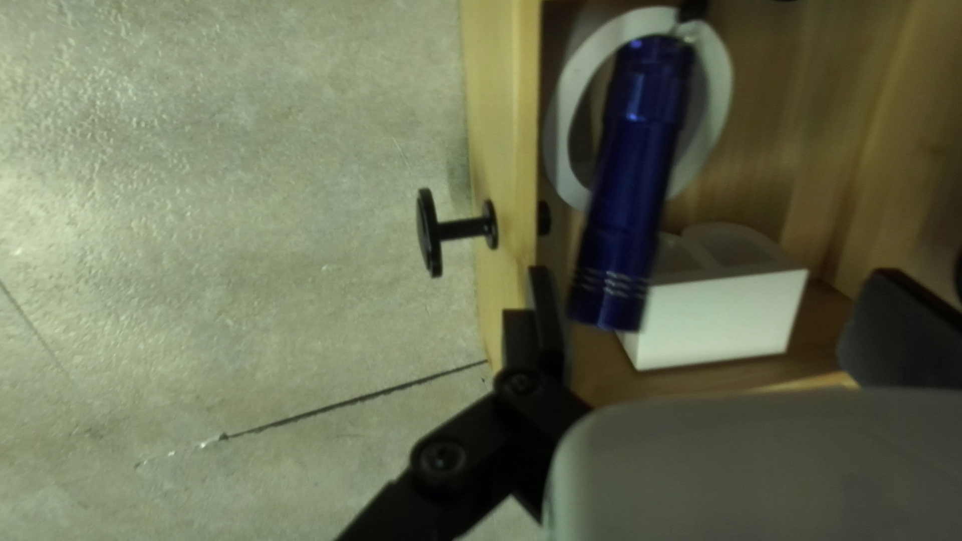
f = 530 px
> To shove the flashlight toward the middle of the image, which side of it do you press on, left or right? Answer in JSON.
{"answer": "right"}
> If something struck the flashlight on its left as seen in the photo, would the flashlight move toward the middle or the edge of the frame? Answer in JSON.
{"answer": "the edge"}
